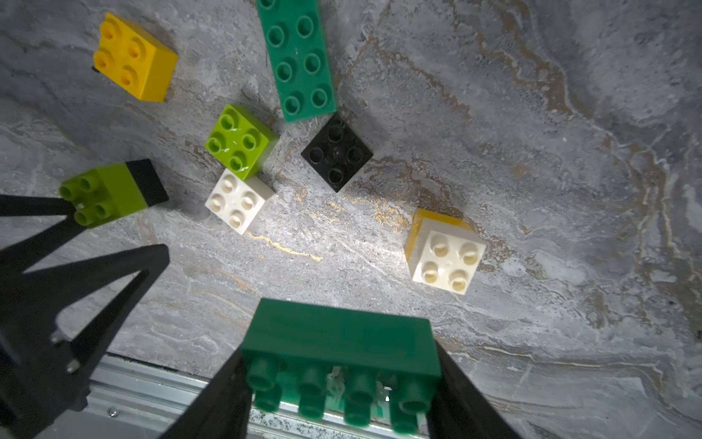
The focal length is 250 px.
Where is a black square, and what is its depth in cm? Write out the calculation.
Location: (337, 153)
Edges: (318, 133), (355, 172)
Apparent span = sqrt((355 - 318)^2 + (172 - 133)^2) = 54 px
Actual span: about 3.1 cm
Distance from the camera = focal length * actual span / apparent span = 250 * 3.1 / 54 = 14.4 cm
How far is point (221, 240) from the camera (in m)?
0.20
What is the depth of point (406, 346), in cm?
7.6
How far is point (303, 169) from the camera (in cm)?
17.2
